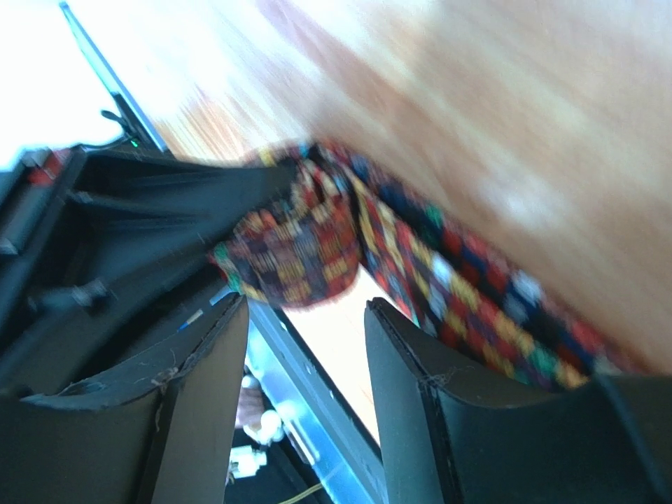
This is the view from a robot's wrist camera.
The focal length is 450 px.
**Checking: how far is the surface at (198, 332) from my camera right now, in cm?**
10.3

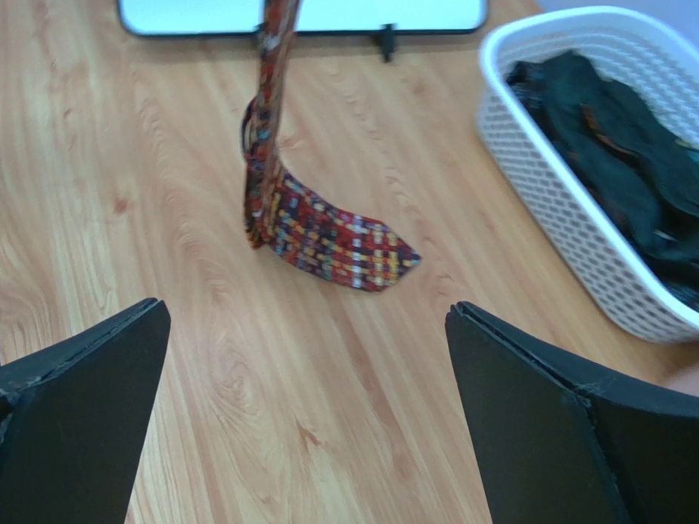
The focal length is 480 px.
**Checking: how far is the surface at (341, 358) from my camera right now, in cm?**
39.7

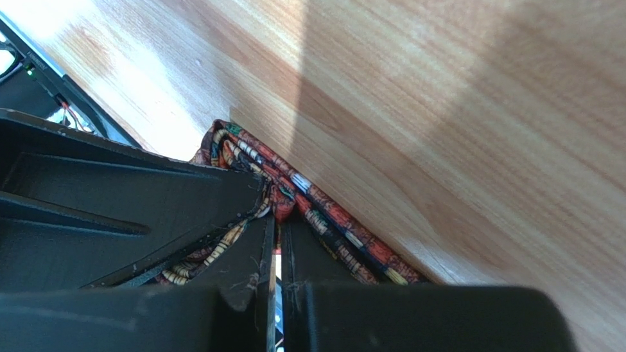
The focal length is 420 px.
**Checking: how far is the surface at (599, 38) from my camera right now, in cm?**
4.0

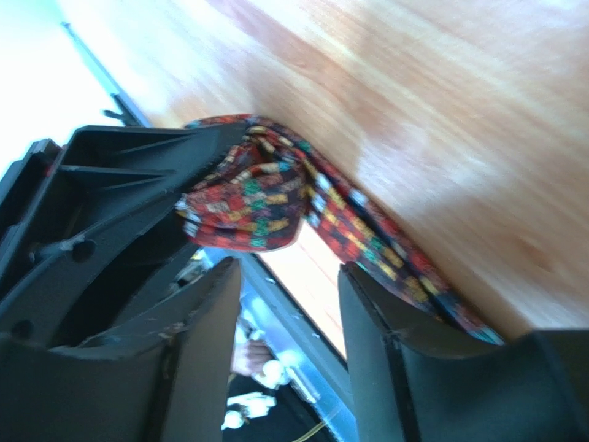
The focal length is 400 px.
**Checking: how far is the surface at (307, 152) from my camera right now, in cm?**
15.3

